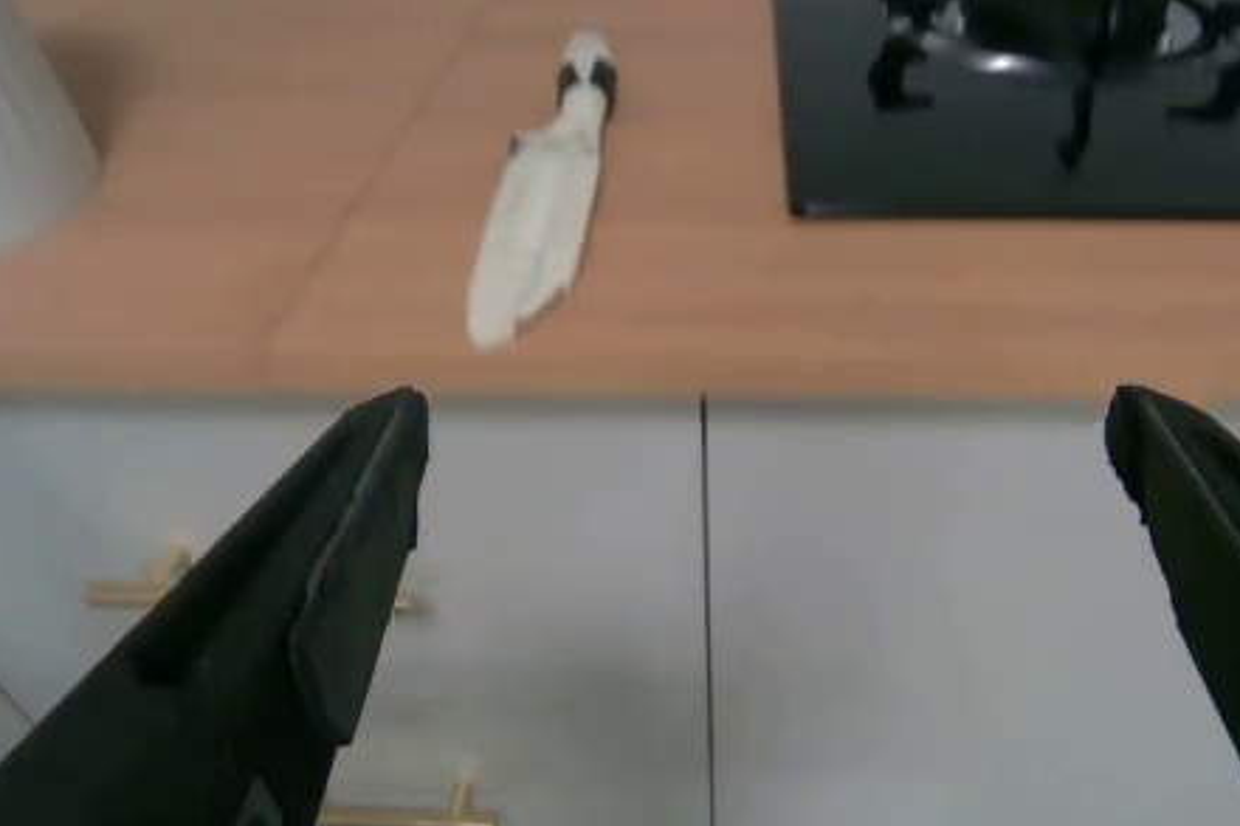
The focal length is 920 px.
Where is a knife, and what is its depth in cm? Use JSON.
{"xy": [536, 221], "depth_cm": 34.8}
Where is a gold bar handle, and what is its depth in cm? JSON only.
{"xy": [463, 818], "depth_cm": 57.4}
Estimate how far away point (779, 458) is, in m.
0.337
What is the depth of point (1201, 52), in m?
0.471
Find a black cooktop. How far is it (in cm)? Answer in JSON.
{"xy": [1201, 80], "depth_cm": 44.9}
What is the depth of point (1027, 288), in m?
0.331
